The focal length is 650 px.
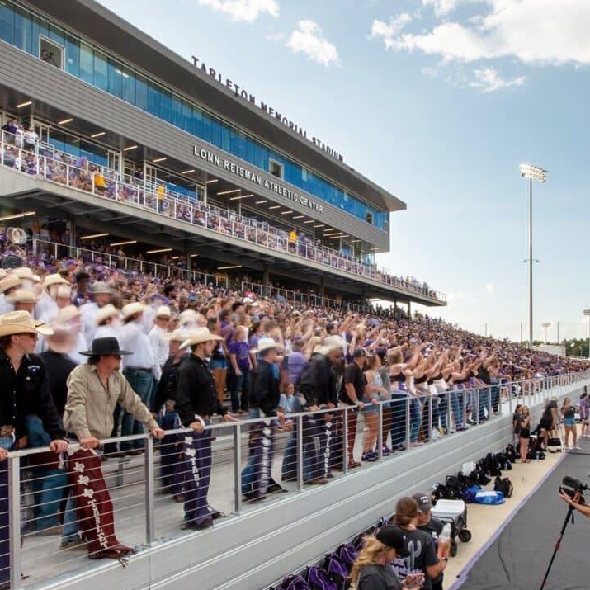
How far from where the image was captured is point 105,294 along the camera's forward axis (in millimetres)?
7906

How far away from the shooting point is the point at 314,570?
24.9 ft

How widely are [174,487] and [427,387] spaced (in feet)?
25.9

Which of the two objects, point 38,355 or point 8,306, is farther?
point 8,306

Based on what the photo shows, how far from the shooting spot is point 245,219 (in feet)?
124

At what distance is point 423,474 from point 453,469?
2.07m

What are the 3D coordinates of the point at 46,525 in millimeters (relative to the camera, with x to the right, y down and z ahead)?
(-2032, 1886, 5533)

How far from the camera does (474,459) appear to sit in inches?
612

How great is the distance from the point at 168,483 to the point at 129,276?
1351 cm

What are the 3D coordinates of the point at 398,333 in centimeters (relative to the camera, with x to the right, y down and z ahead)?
(454, 168, 2836)

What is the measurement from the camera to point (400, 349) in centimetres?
1406

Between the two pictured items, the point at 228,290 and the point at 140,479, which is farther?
the point at 228,290

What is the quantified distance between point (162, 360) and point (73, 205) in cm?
1868

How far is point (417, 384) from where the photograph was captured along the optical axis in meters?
13.7

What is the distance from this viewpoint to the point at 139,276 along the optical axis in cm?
2260

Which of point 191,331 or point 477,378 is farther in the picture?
point 477,378

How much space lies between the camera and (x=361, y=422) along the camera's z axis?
11.9m

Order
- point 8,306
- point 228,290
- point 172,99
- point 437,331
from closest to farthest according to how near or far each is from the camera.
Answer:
point 8,306, point 228,290, point 172,99, point 437,331

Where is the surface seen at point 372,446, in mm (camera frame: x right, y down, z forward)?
(1246, 2411, 10482)

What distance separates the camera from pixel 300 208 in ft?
160

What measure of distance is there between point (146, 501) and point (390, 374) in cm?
734

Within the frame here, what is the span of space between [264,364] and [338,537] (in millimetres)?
2616

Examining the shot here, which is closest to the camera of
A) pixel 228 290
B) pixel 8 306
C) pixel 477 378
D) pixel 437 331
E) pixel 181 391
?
pixel 181 391
